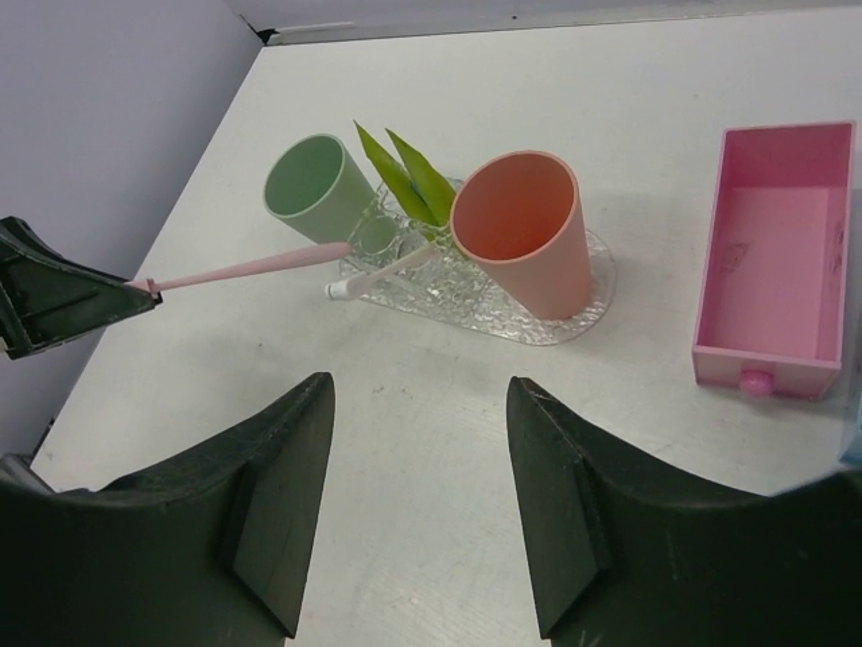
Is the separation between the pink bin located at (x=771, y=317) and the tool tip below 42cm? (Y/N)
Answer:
Y
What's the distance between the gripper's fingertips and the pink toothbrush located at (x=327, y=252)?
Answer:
29.5cm
